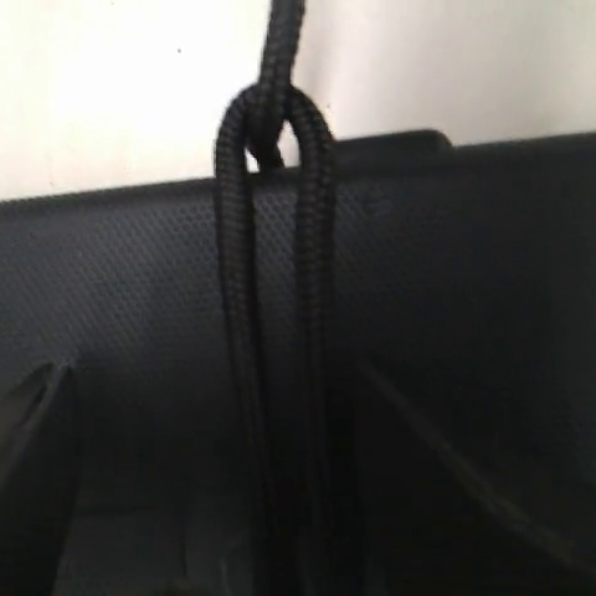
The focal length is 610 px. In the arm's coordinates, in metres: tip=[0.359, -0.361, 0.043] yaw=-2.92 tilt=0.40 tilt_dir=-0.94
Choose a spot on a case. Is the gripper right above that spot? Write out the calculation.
Case: at (4, 298)
Spot straight below the gripper: (223, 427)
Offset right in the picture ≈ -0.047 m
Offset up in the picture ≈ 0.026 m
Picture right, in the arm's axes = (cos(yaw), sin(yaw)) = (cos(-2.92), sin(-2.92)) = (-0.976, -0.220)
Picture up, in the arm's axes = (-sin(yaw), cos(yaw)) = (0.220, -0.976)
Move = offset right * picture right + offset up * picture up = -0.047 * (-0.976, -0.220) + 0.026 * (0.220, -0.976) = (0.052, -0.015) m
New position = tip + move = (0.359, -0.361) + (0.052, -0.015) = (0.411, -0.376) m
Distance to move = sqrt(0.052^2 + (-0.015)^2) = 0.054 m
Lined up (within 0.02 m)? 0.054 >= 0.02, so no
